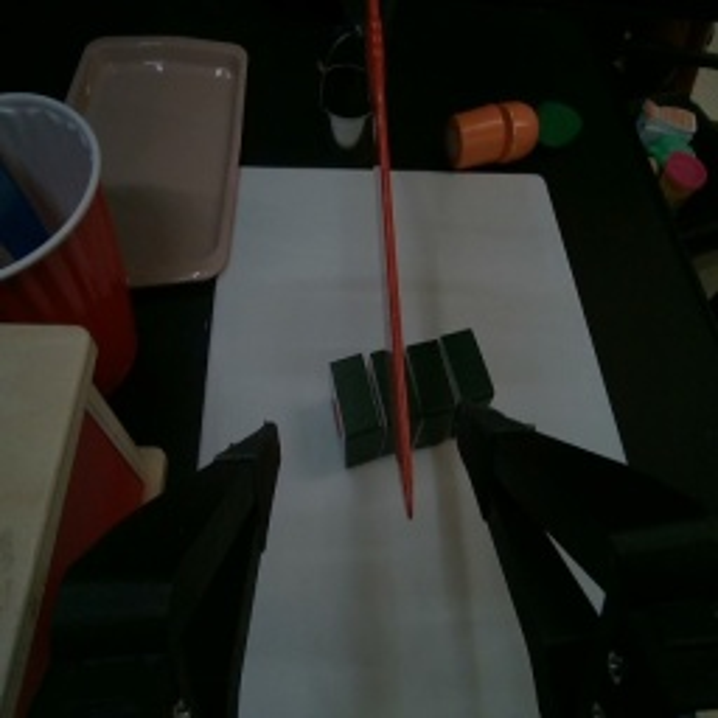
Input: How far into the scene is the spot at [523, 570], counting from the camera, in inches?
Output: 4.3
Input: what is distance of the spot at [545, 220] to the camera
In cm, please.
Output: 38.4
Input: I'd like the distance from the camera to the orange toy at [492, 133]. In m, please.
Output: 0.393
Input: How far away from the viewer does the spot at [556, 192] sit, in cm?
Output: 40.4
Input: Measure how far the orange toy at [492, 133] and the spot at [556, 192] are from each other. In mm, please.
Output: 75
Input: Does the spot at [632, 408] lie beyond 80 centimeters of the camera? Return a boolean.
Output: false
